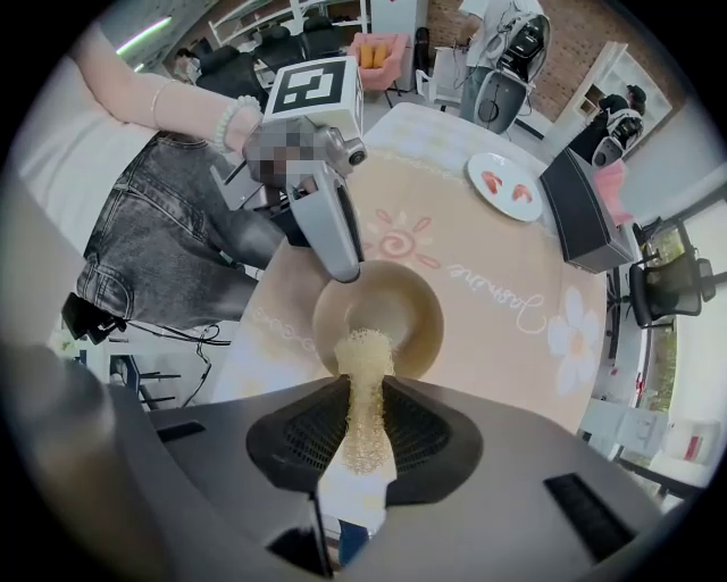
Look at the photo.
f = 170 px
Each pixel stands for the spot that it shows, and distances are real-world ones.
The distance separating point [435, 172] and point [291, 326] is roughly 32.6 centimeters.
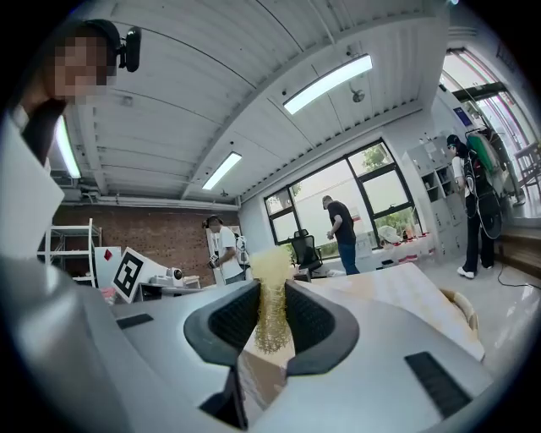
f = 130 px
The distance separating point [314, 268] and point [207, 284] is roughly 270.2 centimeters.
